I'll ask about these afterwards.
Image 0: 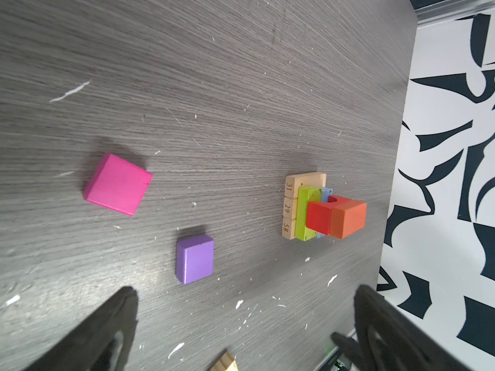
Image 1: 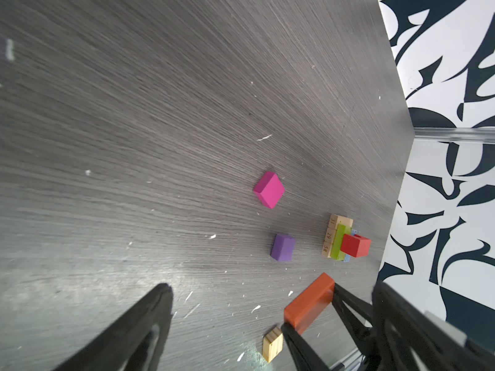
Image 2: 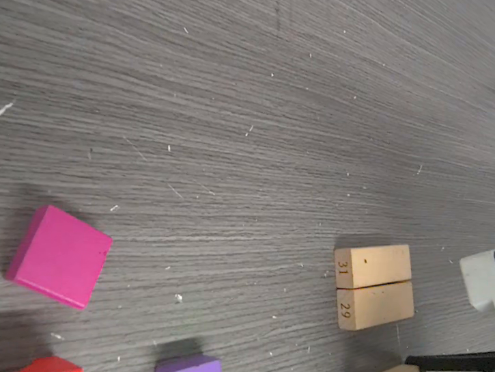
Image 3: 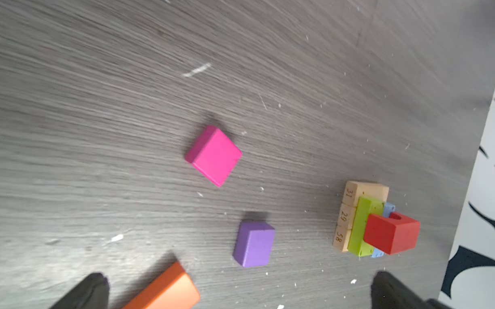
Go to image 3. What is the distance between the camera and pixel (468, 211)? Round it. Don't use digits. Sixty-five centimetres
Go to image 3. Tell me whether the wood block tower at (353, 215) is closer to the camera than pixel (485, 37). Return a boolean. True
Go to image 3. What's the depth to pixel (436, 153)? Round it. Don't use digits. Forty-six centimetres
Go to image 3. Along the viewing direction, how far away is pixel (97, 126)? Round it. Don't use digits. Fifteen centimetres
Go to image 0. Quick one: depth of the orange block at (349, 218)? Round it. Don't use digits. Twenty-five centimetres
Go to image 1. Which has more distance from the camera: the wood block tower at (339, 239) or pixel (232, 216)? The wood block tower at (339, 239)
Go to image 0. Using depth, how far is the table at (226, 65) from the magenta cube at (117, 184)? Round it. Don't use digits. Thirteen centimetres
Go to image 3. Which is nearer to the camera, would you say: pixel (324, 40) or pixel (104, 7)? Pixel (104, 7)
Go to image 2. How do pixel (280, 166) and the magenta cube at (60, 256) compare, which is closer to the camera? The magenta cube at (60, 256)
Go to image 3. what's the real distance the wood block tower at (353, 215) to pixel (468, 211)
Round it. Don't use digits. Fifty-two centimetres
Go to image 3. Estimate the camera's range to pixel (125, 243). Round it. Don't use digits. Eighteen centimetres
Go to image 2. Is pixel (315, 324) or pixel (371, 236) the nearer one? Pixel (315, 324)
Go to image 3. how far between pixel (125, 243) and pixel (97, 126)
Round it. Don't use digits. Eight centimetres
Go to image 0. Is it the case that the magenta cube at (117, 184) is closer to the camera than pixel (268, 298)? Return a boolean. True
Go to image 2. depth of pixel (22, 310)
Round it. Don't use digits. Eighteen centimetres
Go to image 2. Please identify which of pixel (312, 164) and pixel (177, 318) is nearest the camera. Pixel (177, 318)
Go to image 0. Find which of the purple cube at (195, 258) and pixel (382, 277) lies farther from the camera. Pixel (382, 277)
